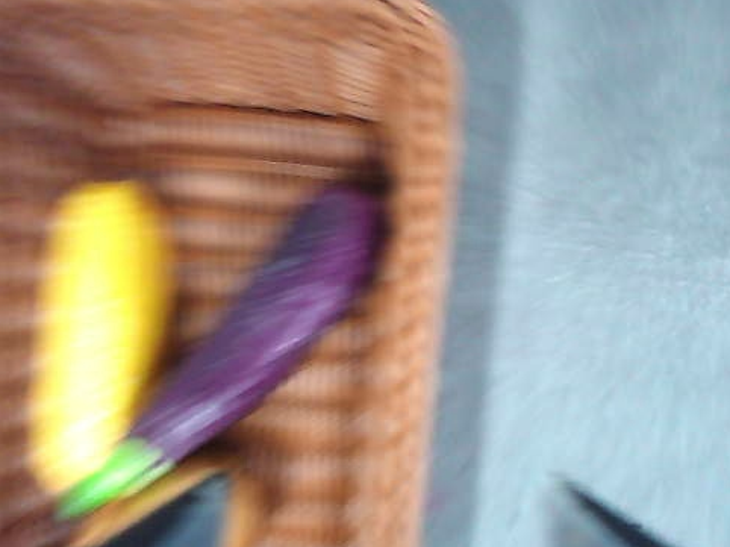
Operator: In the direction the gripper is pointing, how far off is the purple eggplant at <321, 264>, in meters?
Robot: The purple eggplant at <321, 264> is 0.135m ahead.
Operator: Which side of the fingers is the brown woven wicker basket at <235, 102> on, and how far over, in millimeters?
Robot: Looks like 68mm left.
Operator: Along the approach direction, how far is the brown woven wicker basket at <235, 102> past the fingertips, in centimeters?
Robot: About 19.4cm along the axis.
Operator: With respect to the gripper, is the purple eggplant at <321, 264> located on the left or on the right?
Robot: Easy: left.
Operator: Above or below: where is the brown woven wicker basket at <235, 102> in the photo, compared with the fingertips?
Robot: The brown woven wicker basket at <235, 102> appears above the fingertips in the photo.
